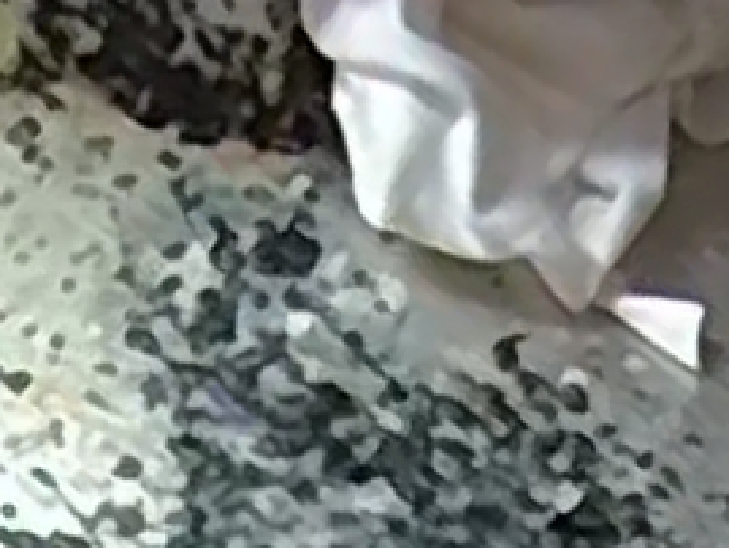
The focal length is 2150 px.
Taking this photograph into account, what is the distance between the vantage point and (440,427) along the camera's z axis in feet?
0.887

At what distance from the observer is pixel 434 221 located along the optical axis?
267 mm

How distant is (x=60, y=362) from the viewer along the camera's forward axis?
27.8cm

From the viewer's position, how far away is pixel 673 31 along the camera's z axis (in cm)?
28.2

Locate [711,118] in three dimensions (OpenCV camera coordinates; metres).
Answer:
(0.048, -0.022, 0.294)

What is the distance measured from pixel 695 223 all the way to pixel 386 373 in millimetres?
46

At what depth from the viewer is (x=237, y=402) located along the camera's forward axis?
10.78 inches

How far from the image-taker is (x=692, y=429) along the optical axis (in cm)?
26.9

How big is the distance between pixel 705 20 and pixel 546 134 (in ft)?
0.086

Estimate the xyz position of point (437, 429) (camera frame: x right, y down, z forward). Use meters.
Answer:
(0.009, 0.020, 0.270)

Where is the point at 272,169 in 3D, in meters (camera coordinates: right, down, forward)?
(-0.012, -0.014, 0.293)

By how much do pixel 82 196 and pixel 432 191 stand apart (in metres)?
0.052

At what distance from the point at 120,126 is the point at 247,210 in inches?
0.87

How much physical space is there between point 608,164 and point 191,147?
57mm

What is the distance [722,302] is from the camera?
0.279 m

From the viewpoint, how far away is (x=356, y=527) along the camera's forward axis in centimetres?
25.4

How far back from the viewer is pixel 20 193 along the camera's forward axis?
0.292 metres

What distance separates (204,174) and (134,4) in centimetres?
2.5
